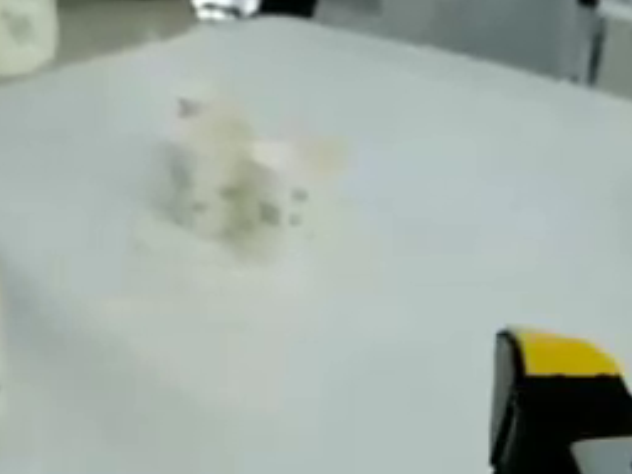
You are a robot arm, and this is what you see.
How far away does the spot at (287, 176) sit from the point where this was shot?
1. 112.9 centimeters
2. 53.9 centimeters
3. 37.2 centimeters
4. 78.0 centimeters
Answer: 3. 37.2 centimeters
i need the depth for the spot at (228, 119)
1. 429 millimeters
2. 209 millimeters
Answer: 1. 429 millimeters
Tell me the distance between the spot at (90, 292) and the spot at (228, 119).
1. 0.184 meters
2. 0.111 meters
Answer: 1. 0.184 meters
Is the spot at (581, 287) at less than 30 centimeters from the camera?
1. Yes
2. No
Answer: 2. No
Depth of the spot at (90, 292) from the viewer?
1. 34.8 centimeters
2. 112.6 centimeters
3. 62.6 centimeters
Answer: 1. 34.8 centimeters
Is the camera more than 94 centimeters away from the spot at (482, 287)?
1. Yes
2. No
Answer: 2. No
